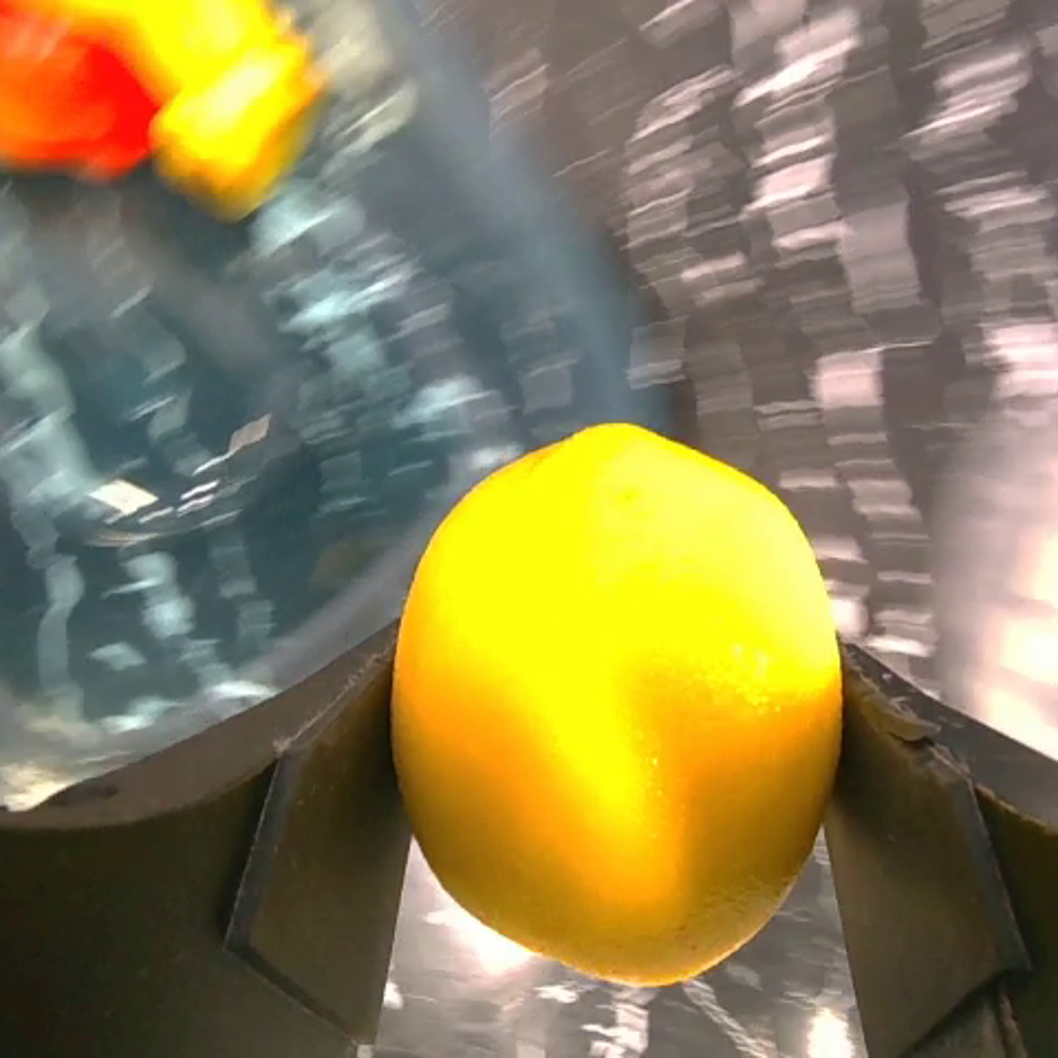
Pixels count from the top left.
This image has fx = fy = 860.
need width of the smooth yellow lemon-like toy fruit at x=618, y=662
about 6.1 centimeters
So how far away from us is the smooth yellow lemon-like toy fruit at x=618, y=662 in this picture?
about 10.0 centimeters
